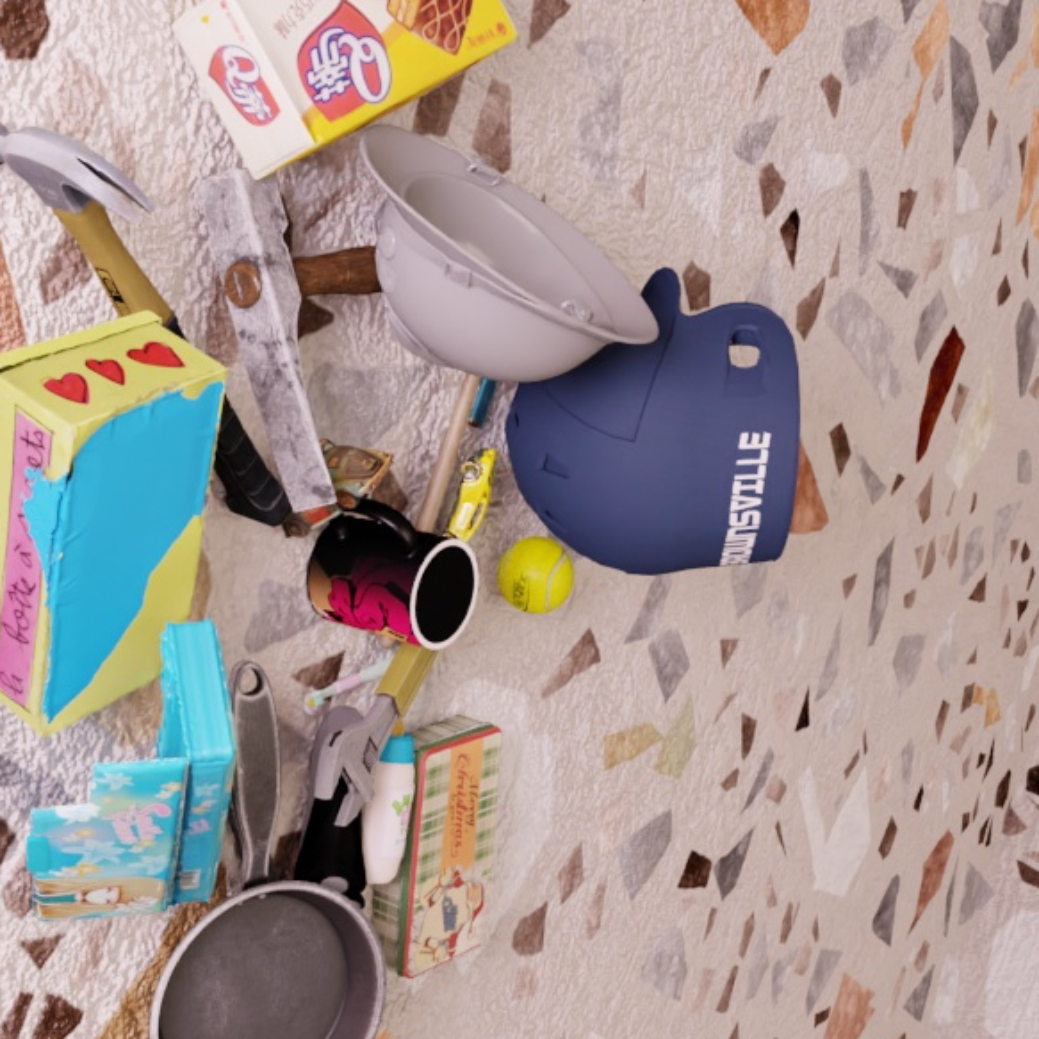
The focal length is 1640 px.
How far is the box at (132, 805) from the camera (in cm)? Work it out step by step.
Opposite edges: (166, 625), (164, 911)
Real size across the view ≈ 17.4 cm
Size in pixels = √((166 − 164)² + (911 − 625)²) = 286 px
Distance = focal length × real size / size in pixels = 1640 × 17.4 / 286 = 99.8 cm
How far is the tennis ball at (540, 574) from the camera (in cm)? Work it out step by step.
Opposite edges: (535, 536), (535, 614)
Real size across the view ≈ 6.7 cm
Size in pixels = 614 − 536 = 78 px
Distance = focal length × real size / size in pixels = 1640 × 6.7 / 78 = 140.9 cm
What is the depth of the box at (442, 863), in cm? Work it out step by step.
Opposite edges: (456, 717), (415, 978)
Real size across the view ≈ 22.1 cm
Size in pixels = √((456 − 415)² + (978 − 717)²) = 264 px
Distance = focal length × real size / size in pixels = 1640 × 22.1 / 264 = 137.3 cm
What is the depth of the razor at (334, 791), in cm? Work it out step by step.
Opposite edges: (334, 706), (328, 886)
Real size across the view ≈ 13.8 cm
Size in pixels = √((334 − 328)² + (886 − 706)²) = 180 px
Distance = focal length × real size / size in pixels = 1640 × 13.8 / 180 = 125.7 cm
